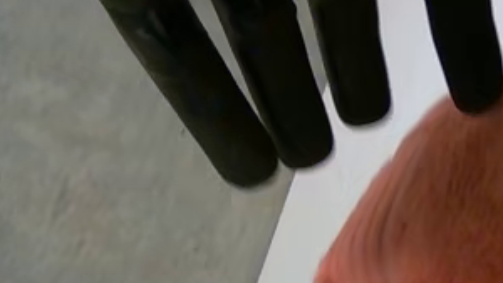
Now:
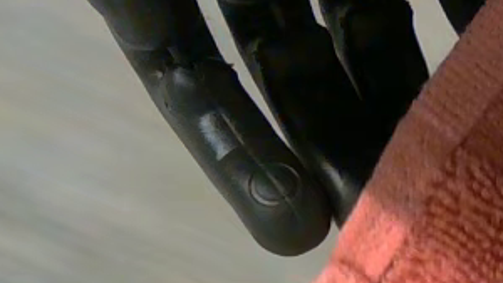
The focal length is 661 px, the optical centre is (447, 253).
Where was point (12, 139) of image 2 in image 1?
out of view
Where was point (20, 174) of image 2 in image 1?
out of view
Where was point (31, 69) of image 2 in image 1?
out of view
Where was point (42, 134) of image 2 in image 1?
out of view
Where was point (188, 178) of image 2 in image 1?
out of view
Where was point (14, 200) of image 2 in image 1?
out of view
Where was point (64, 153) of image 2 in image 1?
out of view
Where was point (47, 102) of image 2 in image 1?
out of view
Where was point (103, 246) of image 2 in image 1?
out of view
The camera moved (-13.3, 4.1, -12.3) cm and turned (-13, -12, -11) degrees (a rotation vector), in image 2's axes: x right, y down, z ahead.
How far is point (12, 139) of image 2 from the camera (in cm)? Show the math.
Same point in image 1: out of view, so can't triangulate
Depth by eye ~ 50.6 cm
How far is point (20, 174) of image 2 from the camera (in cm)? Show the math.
Same point in image 1: out of view, so can't triangulate
Depth by eye ~ 51.5 cm
